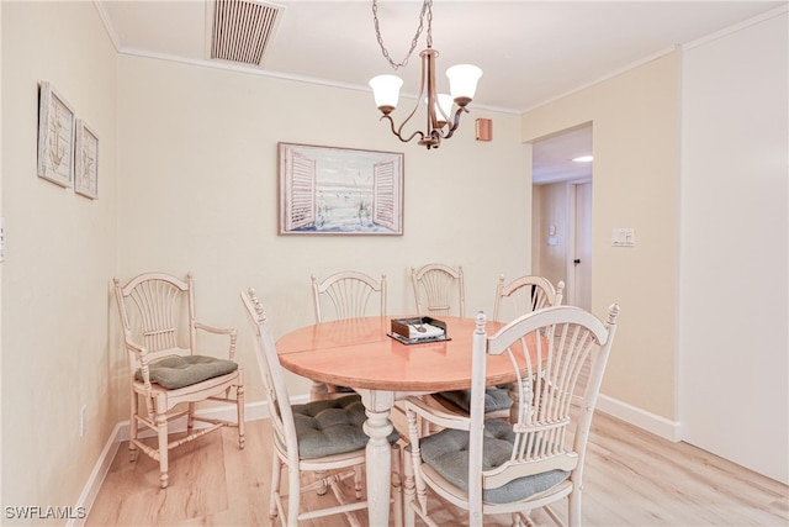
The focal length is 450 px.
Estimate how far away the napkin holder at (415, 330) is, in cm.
199.1
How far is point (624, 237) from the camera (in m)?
2.979
